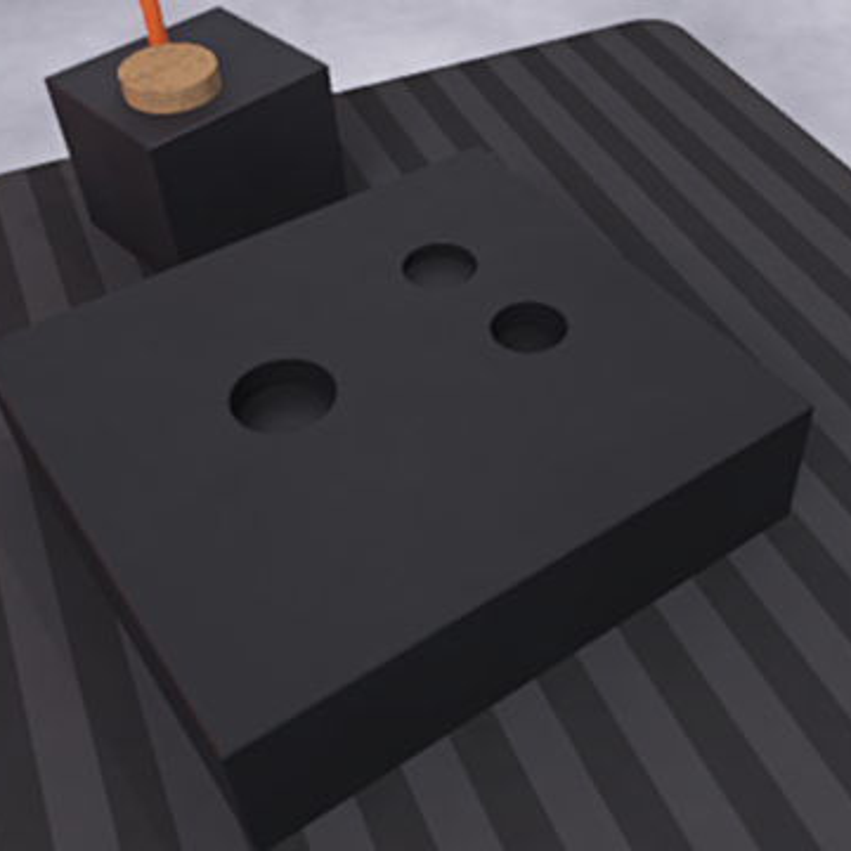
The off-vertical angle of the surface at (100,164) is 0 deg.
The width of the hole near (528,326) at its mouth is 1.9 cm.
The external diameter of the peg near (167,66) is 2.7 cm.
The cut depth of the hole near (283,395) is 0.8 cm.
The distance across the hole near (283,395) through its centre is 2.4 cm.
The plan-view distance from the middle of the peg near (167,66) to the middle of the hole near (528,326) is 13.4 cm.
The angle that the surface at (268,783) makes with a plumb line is 0 deg.
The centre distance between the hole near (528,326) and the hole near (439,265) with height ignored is 3.3 cm.
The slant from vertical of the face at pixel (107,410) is 90 deg.
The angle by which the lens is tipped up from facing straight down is 44 deg.
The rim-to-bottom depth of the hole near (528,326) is 0.8 cm.
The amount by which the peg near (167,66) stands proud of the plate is 0.7 cm.
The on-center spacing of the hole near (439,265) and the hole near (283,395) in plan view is 5.7 cm.
